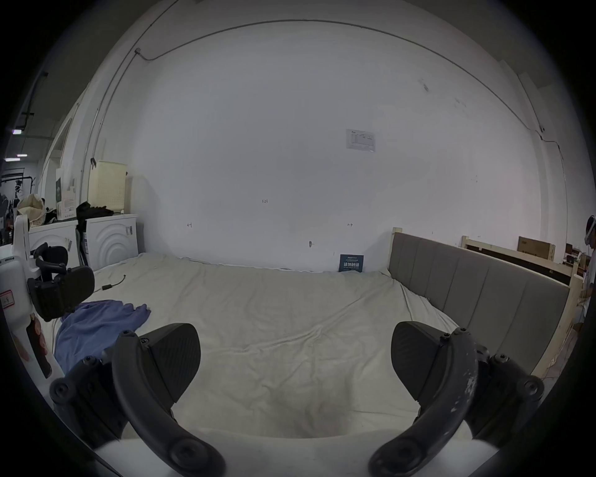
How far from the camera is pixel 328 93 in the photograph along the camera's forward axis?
1.059 m

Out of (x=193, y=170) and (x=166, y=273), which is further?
(x=193, y=170)

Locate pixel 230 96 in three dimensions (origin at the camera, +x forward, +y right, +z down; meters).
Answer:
(1.083, -0.569, -1.196)

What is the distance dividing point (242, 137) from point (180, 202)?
74.0 cm

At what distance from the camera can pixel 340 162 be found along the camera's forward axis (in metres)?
1.149

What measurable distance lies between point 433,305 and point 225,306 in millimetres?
880

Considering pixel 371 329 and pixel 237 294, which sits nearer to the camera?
pixel 371 329

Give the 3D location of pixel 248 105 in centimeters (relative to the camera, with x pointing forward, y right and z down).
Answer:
(109.8, -39.6, -105.8)

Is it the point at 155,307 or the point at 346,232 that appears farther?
the point at 346,232

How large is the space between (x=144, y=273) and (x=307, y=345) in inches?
39.46

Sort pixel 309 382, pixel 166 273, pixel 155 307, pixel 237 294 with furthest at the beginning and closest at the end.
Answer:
pixel 166 273
pixel 237 294
pixel 155 307
pixel 309 382

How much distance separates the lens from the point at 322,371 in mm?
366

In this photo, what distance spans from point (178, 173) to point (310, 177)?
3.654ft

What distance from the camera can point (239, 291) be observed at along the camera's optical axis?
0.786 m

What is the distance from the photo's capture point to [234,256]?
1.273 metres

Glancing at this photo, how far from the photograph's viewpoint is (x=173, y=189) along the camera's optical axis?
122.7 cm

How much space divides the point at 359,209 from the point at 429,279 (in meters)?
0.688

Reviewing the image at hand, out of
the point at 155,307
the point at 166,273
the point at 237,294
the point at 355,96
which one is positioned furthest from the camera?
the point at 355,96

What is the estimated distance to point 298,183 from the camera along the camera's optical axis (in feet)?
3.885

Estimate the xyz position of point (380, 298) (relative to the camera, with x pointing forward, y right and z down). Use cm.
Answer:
(74.2, 38.5, 28.0)

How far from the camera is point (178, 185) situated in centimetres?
122.1

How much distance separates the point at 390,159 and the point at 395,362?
1.399 meters

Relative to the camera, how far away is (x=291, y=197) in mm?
1199
